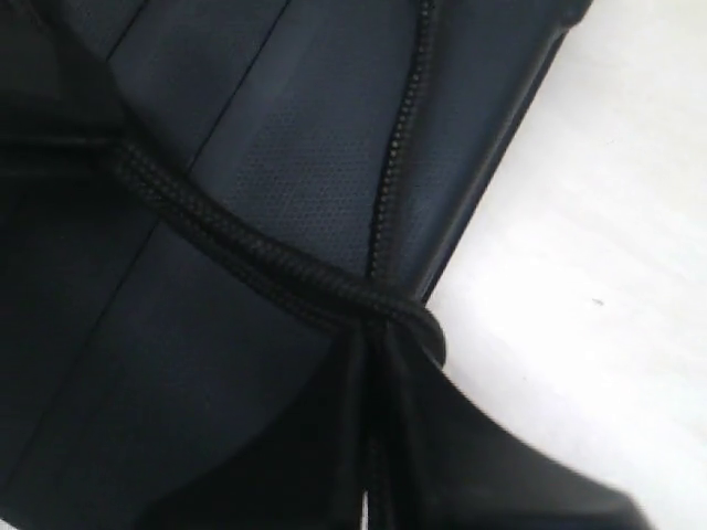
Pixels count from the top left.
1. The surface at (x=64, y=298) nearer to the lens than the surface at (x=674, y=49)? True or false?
true
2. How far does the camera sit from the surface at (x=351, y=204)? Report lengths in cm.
13.5
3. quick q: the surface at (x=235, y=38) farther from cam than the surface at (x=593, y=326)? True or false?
false
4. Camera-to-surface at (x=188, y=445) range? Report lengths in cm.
13.2
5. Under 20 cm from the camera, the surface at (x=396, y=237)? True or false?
true
